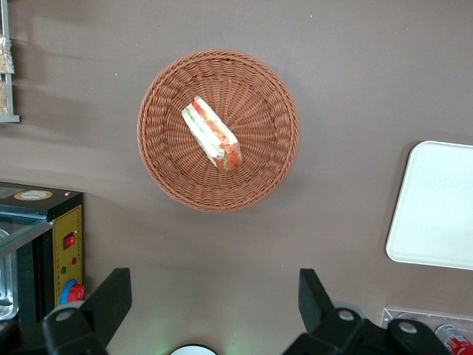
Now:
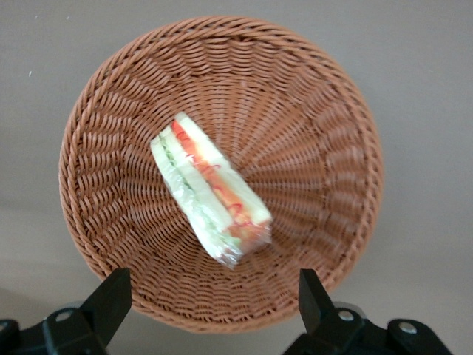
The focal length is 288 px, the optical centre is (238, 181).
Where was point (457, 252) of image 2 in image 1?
[349, 175]
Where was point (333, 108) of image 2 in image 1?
[274, 94]
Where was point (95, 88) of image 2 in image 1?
[156, 83]
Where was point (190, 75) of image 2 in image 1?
[202, 76]
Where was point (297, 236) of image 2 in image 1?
[259, 164]
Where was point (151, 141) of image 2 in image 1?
[181, 111]
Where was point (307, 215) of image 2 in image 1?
[265, 152]
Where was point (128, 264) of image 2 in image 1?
[169, 176]
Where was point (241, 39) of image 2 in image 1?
[227, 60]
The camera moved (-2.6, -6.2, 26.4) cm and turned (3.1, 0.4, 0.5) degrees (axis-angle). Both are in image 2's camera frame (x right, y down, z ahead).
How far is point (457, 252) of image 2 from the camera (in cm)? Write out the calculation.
Same point in image 1: (349, 175)
Lens distortion: small
With the camera's turn undone = (349, 175) rotated by (-3.1, -0.4, -0.5) degrees = (347, 190)
Disparity in x = 347 - 457 = -110 px
Pixels from centre = 347 - 238 = 109 px
Depth = (focal length × move right - pixels from centre × move ahead) / disparity = (288 × (-2.6) - 109 × 26.4) / (-110) = (-748.8 - 2877.6) / (-110) = -3626.4 / (-110) = 33.0 cm
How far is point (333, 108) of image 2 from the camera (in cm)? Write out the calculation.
Same point in image 1: (274, 94)
Lens distortion: small
With the camera's turn undone = (274, 94) rotated by (-3.1, -0.4, -0.5) degrees = (271, 111)
Disparity in x = 271 - 333 = -62 px
Pixels from centre = 271 - 238 = 33 px
Depth = (focal length × move right - pixels from centre × move ahead) / disparity = (288 × (-2.6) - 33 × 26.4) / (-62) = (-748.8 - 871.2) / (-62) = -1620 / (-62) = 26.1 cm
